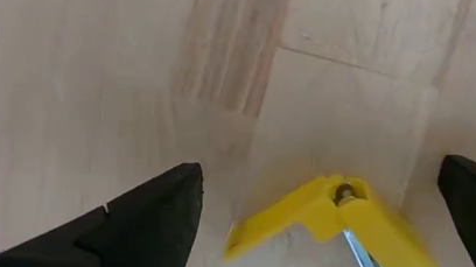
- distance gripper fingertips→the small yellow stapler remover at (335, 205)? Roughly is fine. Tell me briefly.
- The distance separating the small yellow stapler remover at (335, 205) from the fingertips is 2 centimeters.
